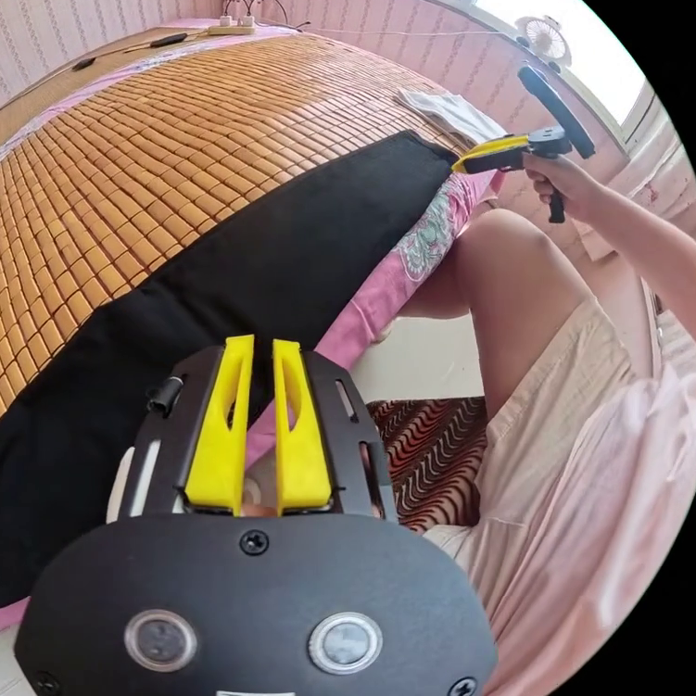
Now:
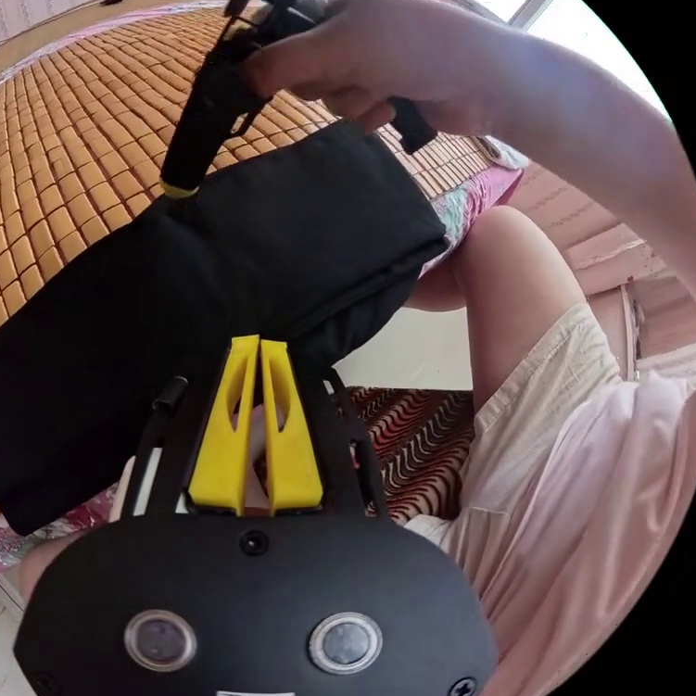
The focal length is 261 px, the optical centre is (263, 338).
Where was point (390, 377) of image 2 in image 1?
[416, 386]
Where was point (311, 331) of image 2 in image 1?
hidden
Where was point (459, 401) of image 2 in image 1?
[472, 409]
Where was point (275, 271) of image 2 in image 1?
[263, 327]
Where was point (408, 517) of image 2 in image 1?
[425, 528]
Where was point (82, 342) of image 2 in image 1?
[112, 408]
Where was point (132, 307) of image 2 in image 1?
[148, 376]
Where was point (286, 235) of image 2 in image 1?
[269, 292]
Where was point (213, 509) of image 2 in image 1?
on the gripper
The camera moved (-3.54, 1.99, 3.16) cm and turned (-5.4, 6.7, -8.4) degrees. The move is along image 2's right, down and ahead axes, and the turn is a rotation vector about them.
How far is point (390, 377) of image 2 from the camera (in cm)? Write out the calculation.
Same point in image 1: (416, 386)
Lens distortion: too large to triangulate
Depth ≈ 85.6 cm
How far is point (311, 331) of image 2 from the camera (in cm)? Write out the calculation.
Same point in image 1: hidden, so can't triangulate
Depth ≈ 21.5 cm
